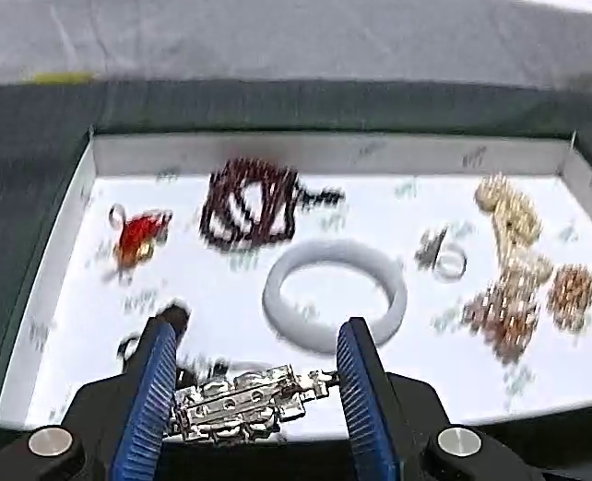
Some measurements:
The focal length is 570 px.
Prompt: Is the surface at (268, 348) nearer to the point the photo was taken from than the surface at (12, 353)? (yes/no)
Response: no

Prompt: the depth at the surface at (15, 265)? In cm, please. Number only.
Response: 28.1

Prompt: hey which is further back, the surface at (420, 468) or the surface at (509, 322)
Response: surface at (509, 322)

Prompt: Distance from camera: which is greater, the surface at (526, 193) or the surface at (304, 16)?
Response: surface at (304, 16)

